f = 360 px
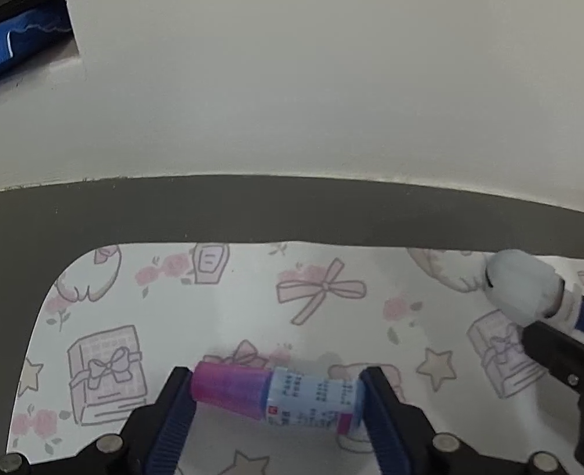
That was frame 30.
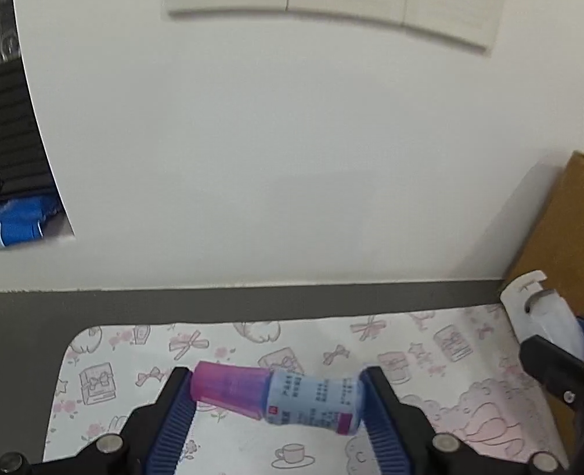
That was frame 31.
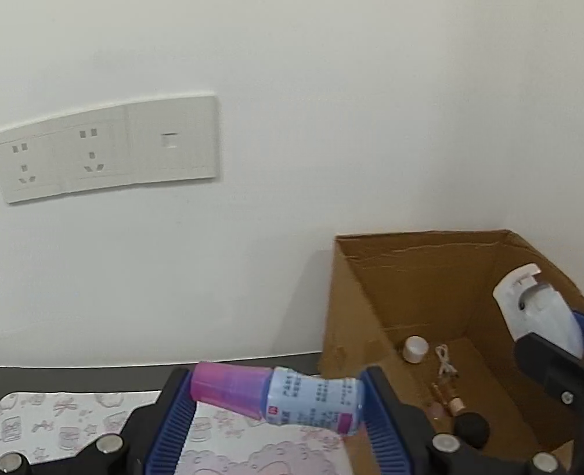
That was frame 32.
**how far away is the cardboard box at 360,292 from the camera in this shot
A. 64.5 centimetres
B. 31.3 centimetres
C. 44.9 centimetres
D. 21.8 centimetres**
B

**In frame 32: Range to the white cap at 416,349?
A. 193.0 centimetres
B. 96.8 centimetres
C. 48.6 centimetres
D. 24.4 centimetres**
C

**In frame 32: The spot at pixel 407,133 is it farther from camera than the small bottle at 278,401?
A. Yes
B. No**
A

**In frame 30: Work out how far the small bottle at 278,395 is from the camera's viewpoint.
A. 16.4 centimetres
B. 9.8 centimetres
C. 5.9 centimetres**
B

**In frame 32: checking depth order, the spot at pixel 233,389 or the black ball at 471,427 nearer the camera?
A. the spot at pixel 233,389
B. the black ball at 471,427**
A

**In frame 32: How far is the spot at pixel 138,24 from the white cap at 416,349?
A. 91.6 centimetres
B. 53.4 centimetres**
B

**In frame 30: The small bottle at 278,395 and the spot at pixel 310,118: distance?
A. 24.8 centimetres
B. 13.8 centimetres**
B

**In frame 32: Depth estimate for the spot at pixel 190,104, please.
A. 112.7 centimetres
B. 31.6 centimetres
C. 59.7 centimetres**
B

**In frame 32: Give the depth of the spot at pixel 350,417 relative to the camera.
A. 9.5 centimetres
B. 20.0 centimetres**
A

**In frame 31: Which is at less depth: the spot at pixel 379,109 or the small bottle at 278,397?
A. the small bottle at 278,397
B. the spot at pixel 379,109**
A

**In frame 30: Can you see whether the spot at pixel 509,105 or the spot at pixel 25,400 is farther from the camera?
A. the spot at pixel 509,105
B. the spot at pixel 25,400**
A

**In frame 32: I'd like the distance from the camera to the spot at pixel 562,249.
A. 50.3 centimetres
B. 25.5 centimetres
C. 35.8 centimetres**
C

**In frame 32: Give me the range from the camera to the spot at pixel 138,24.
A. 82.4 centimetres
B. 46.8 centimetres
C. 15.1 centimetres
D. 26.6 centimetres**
D

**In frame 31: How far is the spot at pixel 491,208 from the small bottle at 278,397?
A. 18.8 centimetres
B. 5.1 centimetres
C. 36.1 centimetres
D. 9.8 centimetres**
C

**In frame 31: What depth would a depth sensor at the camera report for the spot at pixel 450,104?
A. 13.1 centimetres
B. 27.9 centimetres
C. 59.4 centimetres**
B

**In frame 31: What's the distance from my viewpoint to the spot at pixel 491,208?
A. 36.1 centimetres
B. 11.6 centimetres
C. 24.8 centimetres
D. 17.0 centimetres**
A

